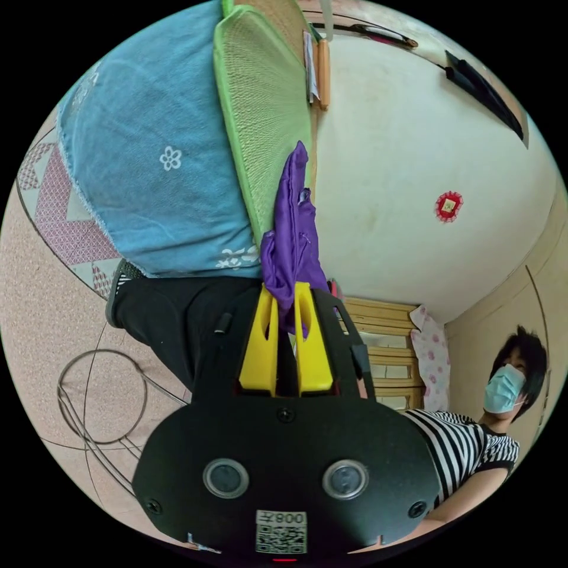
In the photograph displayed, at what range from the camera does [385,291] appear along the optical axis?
2.049 meters

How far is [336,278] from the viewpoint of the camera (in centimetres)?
207.5

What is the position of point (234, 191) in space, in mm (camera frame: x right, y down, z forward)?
(-62, -116, 171)

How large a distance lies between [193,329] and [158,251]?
0.527ft

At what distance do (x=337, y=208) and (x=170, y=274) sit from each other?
1.346m

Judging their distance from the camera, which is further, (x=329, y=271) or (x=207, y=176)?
(x=329, y=271)

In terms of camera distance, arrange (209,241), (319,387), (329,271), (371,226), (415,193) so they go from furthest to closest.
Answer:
(329,271) > (371,226) > (415,193) > (209,241) > (319,387)

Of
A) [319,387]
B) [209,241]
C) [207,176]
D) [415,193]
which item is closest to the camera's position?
[319,387]

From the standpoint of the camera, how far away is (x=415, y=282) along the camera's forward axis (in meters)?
1.756

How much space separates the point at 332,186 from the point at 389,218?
0.569m

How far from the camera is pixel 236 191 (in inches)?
6.79

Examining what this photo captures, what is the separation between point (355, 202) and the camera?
3.895ft

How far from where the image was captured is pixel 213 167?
0.140 m

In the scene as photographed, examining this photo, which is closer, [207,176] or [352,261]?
[207,176]

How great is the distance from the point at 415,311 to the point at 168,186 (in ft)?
9.389

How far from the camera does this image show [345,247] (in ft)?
5.300

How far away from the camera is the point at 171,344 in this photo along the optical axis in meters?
0.267

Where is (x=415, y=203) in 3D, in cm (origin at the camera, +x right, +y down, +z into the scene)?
(104.8, -70.1, 99.7)

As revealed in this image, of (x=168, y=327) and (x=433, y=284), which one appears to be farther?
(x=433, y=284)

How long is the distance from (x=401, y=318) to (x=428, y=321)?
0.529 meters

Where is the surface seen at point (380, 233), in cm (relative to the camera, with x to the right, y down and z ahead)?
(87.3, -52.5, 136.0)

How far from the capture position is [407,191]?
948mm

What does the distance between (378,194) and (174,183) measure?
1.395 meters
